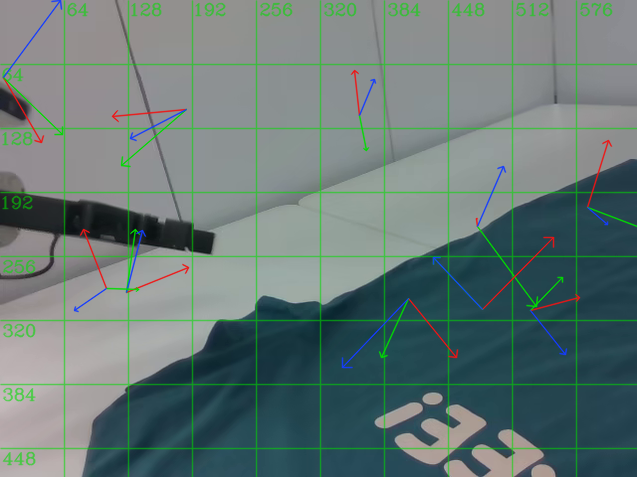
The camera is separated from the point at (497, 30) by 43.2in.
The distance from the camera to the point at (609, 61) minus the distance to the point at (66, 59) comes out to 11.4in.
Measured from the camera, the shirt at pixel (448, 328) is 19.3in away.
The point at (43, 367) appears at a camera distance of 22.8in.
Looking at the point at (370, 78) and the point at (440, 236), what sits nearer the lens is the point at (440, 236).
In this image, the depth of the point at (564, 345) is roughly 17.2in.
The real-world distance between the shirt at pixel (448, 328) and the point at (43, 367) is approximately 15.0in.
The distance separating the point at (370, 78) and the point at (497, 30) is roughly 10.8in.
